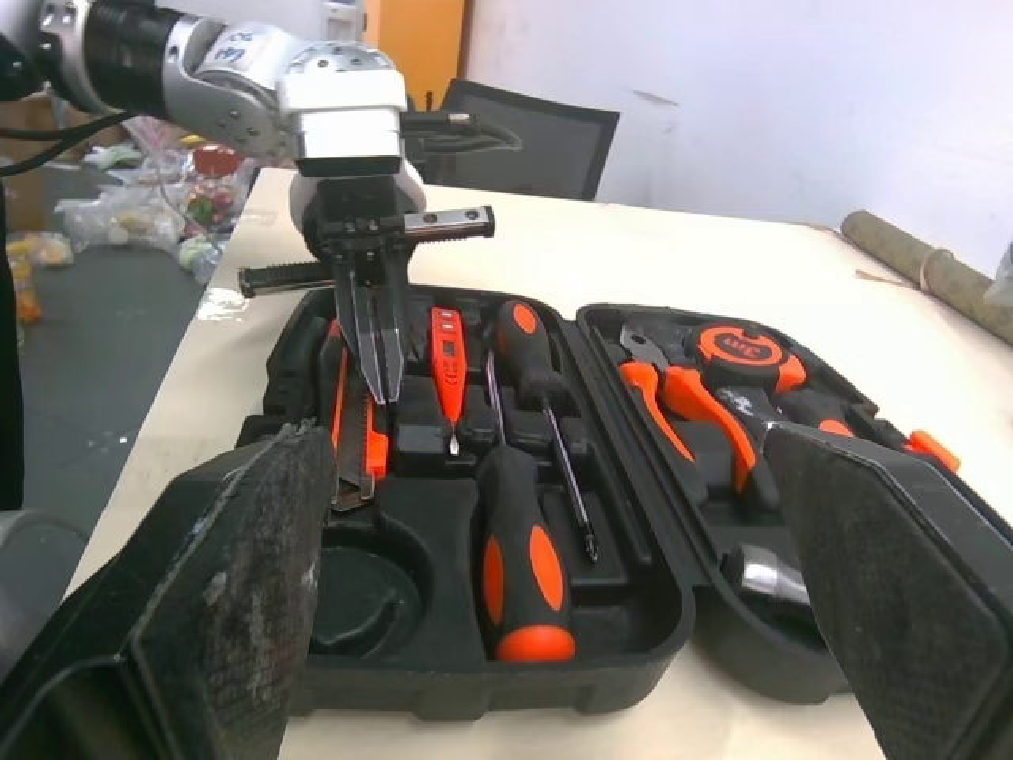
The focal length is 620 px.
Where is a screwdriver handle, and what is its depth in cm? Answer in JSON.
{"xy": [526, 589], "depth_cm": 19.3}
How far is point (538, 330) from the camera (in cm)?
33.5
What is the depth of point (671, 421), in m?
0.32
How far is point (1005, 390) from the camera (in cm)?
45.1
